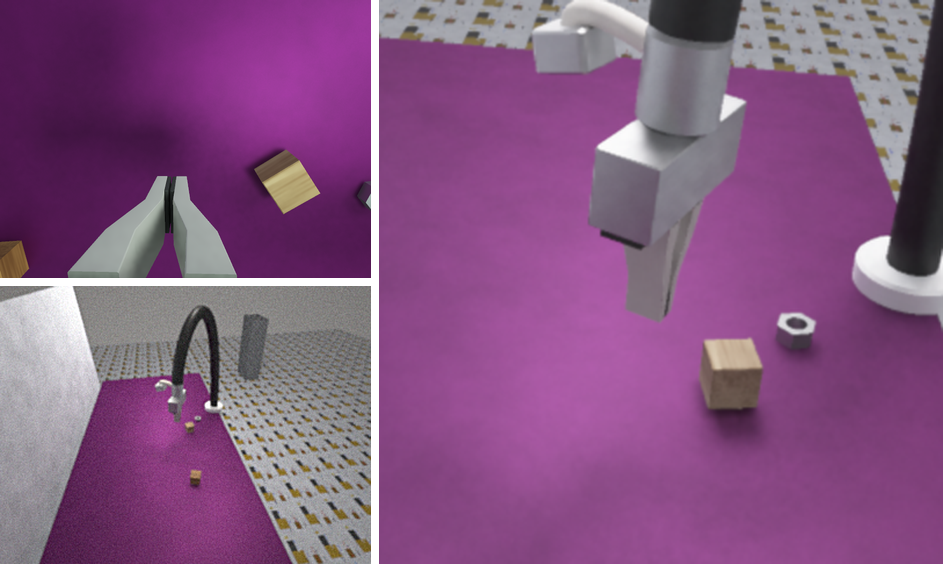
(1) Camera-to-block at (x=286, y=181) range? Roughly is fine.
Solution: Roughly 208 mm.
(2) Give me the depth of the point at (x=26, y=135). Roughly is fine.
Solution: Roughly 246 mm.
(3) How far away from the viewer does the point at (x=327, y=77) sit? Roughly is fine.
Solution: Roughly 220 mm.
